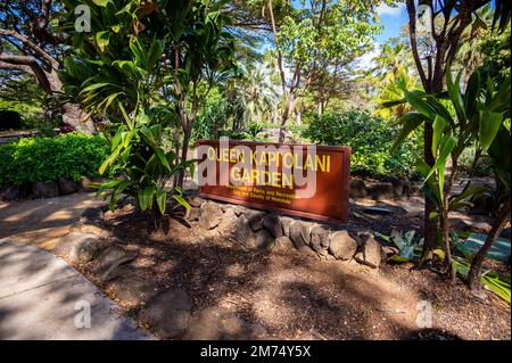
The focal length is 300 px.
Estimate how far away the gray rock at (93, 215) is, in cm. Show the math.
Edges: (80, 216), (104, 213)
Real span ≈ 35.0 cm
Apparent span = √((104 - 80)² + (216 - 213)²) = 24 px
Depth = focal length × real span / apparent span = 300 × 35.0 / 24 = 437.5 cm
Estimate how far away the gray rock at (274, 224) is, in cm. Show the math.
Edges: (268, 213), (276, 237)
Real span ≈ 30.1 cm
Apparent span = √((276 - 268)² + (237 - 213)²) = 25 px
Depth = focal length × real span / apparent span = 300 × 30.1 / 25 = 361.2 cm
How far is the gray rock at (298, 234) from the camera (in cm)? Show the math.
Edges: (298, 221), (298, 248)
Real span ≈ 31.1 cm
Apparent span = 248 - 221 = 27 px
Depth = focal length × real span / apparent span = 300 × 31.1 / 27 = 345.6 cm
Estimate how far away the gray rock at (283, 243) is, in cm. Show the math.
Edges: (272, 248), (294, 248)
Real span ≈ 25.6 cm
Apparent span = 294 - 272 = 22 px
Depth = focal length × real span / apparent span = 300 × 25.6 / 22 = 349.1 cm
